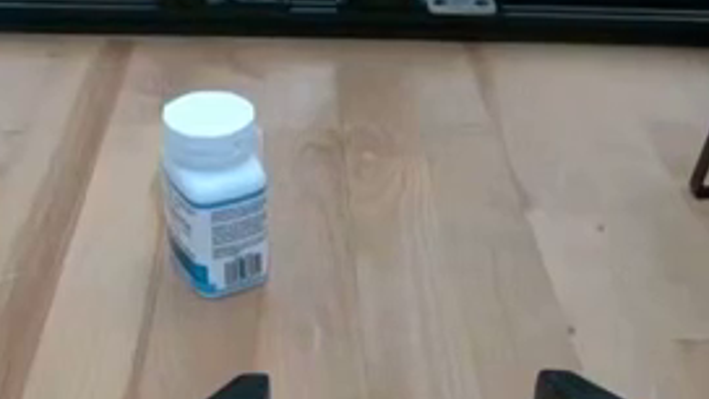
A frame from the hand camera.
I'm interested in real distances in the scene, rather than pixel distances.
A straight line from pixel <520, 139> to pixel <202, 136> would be 234 millimeters long.
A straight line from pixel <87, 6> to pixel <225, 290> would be 305 millimeters long.
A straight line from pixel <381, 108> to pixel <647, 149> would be 163 millimeters long.
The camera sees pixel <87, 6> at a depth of 599 millimeters.
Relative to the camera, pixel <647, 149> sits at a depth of 516 millimeters.
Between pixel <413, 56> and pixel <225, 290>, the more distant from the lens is pixel <413, 56>.
